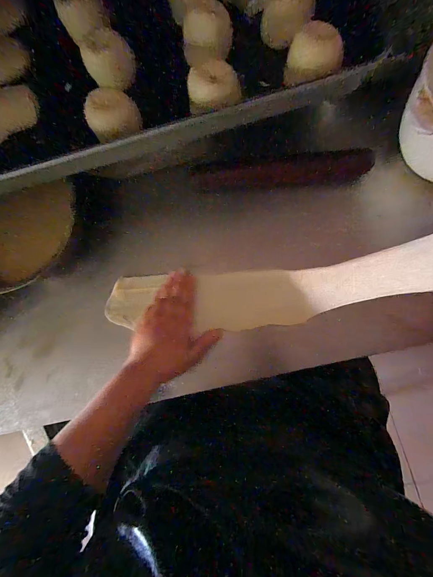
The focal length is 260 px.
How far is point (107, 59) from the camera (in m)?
0.31
